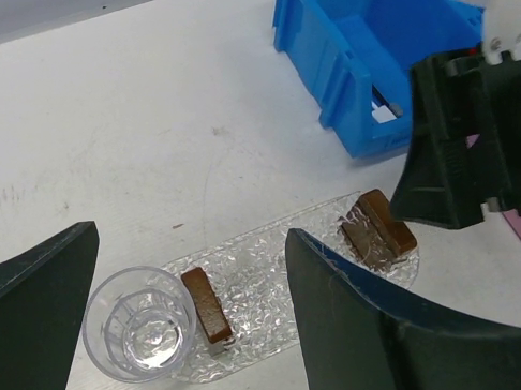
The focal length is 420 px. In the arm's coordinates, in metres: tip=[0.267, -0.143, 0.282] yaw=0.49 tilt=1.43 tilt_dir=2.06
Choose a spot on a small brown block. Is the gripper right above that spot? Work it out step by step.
Small brown block: pixel (209, 310)
Where the gripper would land: (201, 359)
Offset right in the picture ~ 0.007 m
Offset up in the picture ~ 0.022 m
Picture right, in the arm's axes = (cos(yaw), sin(yaw)) = (cos(0.49), sin(0.49)) = (0.882, 0.471)
Picture up, in the arm's axes = (-sin(yaw), cos(yaw)) = (-0.471, 0.882)
Move = offset right * picture right + offset up * picture up = 0.007 * (0.882, 0.471) + 0.022 * (-0.471, 0.882) = (-0.004, 0.023) m
New position = tip + move = (0.267, -0.143) + (-0.004, 0.023) = (0.263, -0.120) m
Distance to move = sqrt((-0.004)**2 + 0.023**2) = 0.023 m
Lined up (within 0.02 m)? 0.023 >= 0.02, so no
